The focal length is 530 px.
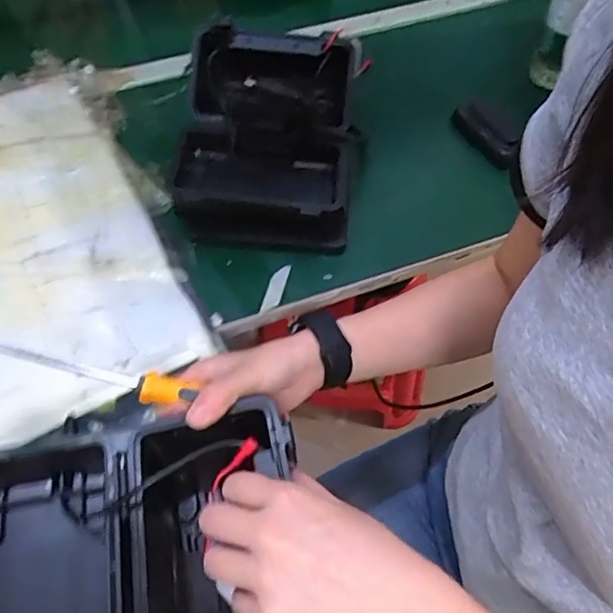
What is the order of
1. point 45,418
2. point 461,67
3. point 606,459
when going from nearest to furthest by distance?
point 606,459 < point 45,418 < point 461,67

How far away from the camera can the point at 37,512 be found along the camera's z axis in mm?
346

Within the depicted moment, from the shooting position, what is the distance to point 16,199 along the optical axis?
55.7cm

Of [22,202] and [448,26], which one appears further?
[448,26]

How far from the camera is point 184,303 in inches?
19.82

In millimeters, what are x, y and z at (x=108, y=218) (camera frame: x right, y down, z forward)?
(-203, -90, 547)

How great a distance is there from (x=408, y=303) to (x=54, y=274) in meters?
0.330

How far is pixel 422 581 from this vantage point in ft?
0.923

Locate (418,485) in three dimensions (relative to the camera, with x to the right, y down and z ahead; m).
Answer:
(0.118, 0.187, 0.559)

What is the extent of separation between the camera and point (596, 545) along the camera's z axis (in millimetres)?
252

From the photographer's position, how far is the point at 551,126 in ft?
1.013

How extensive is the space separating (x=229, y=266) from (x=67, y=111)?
0.288 m

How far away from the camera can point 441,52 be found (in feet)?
2.433

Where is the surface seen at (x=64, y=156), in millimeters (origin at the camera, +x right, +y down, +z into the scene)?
(-272, -169, 599)

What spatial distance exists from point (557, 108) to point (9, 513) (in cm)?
41.4

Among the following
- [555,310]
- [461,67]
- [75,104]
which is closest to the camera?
[555,310]

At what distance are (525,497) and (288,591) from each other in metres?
0.176

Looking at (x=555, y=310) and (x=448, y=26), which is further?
(x=448, y=26)

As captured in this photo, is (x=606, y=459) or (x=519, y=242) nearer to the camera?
(x=606, y=459)

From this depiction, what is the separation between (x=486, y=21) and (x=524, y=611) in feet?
2.432

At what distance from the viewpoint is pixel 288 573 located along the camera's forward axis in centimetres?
27.7

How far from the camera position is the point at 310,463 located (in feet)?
3.629

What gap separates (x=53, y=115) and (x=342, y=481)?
0.531 m
